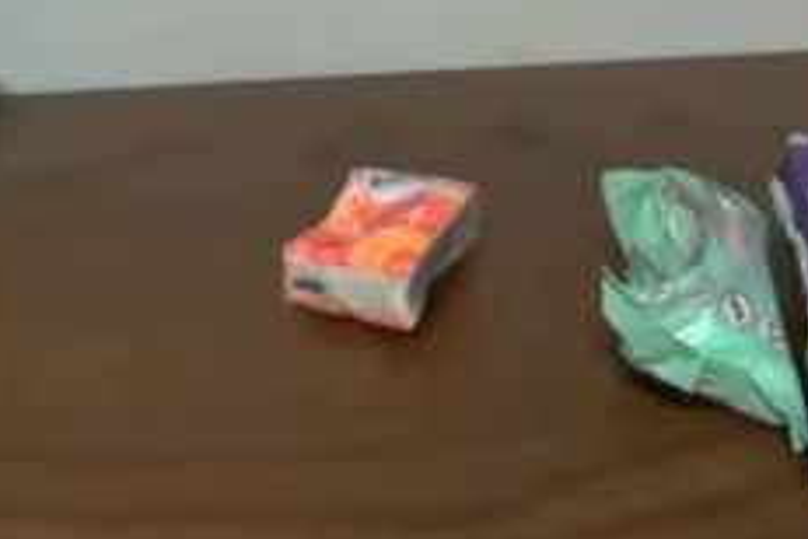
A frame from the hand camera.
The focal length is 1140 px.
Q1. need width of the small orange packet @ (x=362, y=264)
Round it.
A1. 5 cm

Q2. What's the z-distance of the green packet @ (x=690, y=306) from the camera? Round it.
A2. 35 cm

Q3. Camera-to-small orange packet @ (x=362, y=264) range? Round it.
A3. 40 cm

